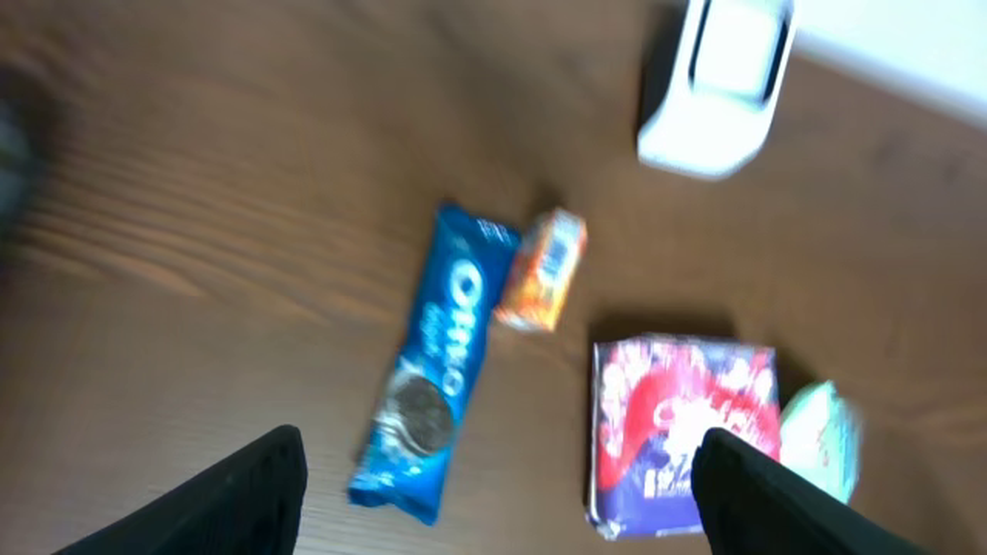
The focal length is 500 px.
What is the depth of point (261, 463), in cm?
8.5
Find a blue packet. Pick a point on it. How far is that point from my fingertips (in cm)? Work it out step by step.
Where the fingertips would meet: pixel (492, 455), depth ≈ 9.5 cm
Blue packet: pixel (398, 478), depth ≈ 30.1 cm
Ahead = object depth - fingertip depth = 30.1 - 9.5 = 20.6 cm
Right of the fingertips ≈ -5.8 cm
Down from the fingertips ≈ 8.7 cm
Distance = √(ahead² + right² + down²) = √(20.6² + (-5.8)² + 8.7²) = 23.1 cm
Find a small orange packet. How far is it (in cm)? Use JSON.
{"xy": [552, 244], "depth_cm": 32.1}
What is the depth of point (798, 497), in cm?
6.6
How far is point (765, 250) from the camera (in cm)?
42.8
